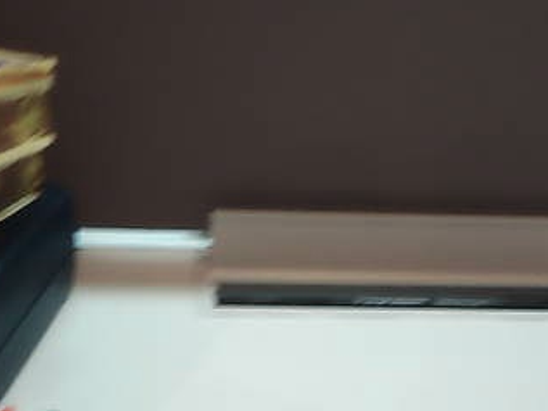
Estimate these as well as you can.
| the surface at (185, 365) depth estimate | 55.1 centimeters |
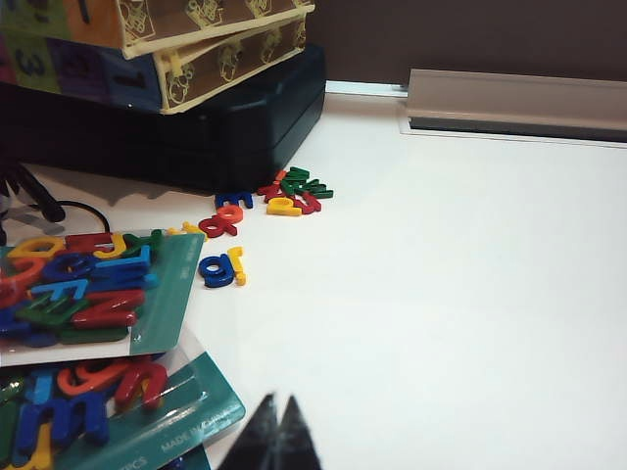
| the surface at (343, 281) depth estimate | 33.4 centimeters |
